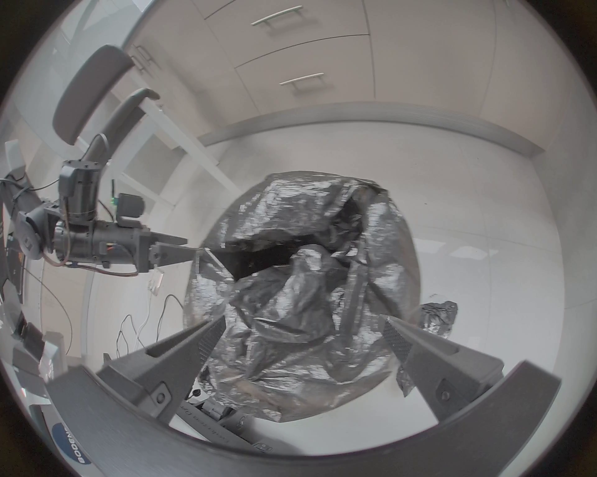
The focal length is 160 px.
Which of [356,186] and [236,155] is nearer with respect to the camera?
[356,186]

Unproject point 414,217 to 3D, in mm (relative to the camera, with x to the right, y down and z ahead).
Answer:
(297, -55, 354)

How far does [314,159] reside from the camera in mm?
528

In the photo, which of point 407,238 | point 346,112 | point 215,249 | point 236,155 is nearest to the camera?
point 407,238

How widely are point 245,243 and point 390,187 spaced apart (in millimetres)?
420

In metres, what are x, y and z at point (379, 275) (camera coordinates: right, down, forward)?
(0.063, 0.028, 0.116)

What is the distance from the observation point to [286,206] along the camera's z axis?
15.4 centimetres

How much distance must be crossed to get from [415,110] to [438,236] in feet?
1.53

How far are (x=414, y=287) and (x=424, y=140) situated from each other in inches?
24.09

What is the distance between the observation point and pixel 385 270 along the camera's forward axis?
11.5 cm

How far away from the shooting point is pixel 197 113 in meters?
0.59

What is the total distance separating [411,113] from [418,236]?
48.1cm

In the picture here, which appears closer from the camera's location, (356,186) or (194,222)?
(356,186)

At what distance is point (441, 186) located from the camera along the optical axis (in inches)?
13.96

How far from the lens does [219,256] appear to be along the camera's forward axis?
0.17 m

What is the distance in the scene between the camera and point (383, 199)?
0.425ft

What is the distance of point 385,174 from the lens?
1.392ft

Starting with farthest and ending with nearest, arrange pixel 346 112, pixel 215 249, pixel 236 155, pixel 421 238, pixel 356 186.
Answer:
pixel 236 155
pixel 346 112
pixel 421 238
pixel 215 249
pixel 356 186

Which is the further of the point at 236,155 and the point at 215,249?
the point at 236,155

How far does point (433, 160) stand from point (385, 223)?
509 millimetres

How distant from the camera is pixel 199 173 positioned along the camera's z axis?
75.9 cm

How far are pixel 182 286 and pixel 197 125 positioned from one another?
80.7cm

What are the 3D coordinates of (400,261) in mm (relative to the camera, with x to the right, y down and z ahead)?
(80, 17, 113)
